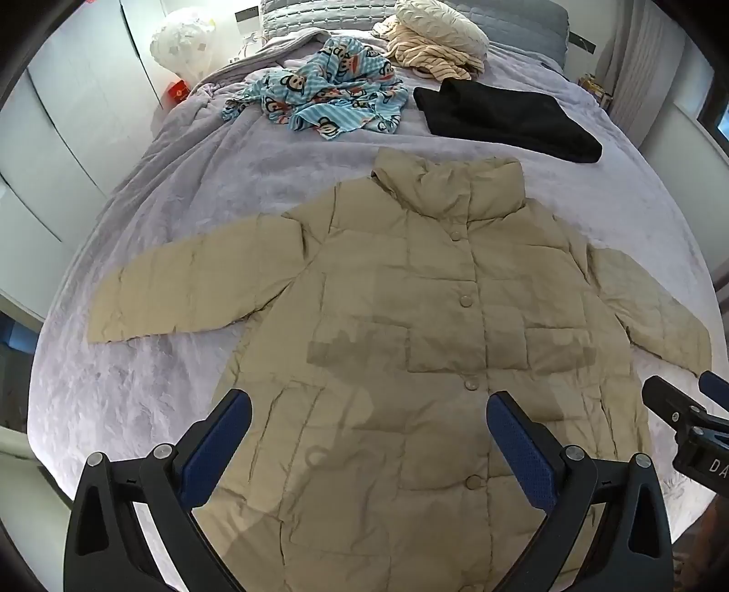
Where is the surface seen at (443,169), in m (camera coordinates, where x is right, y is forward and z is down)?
(0.113, 0.375, -0.213)

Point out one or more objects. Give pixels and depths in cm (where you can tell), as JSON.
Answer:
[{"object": "collar", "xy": [449, 186], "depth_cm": 36.3}, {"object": "pillows", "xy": [291, 17]}, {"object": "beige quilted jacket", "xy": [410, 328], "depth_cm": 30.5}, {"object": "folded black garment", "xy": [506, 119], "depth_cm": 47.3}, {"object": "crumpled blue monkey-print cloth", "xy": [328, 95], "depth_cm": 51.7}, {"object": "lavender bed cover", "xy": [182, 191], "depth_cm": 43.6}]

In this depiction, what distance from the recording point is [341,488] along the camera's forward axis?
0.734 feet

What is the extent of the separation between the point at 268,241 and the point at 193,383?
0.682ft

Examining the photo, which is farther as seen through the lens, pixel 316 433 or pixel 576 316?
pixel 576 316

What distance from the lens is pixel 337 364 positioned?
0.942 ft

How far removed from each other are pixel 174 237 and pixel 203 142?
0.327 m

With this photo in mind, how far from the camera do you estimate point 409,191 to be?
1.203 feet

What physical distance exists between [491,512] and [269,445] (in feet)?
0.752

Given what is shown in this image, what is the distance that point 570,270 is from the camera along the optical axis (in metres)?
0.320

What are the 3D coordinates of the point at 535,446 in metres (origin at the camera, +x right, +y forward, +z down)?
(0.051, 0.068, 0.041)

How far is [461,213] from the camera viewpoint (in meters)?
0.365

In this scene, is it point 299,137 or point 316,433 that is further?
point 299,137

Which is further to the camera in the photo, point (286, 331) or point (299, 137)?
point (299, 137)

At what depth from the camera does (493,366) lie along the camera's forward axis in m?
0.284

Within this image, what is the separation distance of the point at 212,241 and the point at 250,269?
0.098 meters

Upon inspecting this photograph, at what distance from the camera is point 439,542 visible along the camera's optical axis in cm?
19.3

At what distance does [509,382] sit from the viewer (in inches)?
10.76
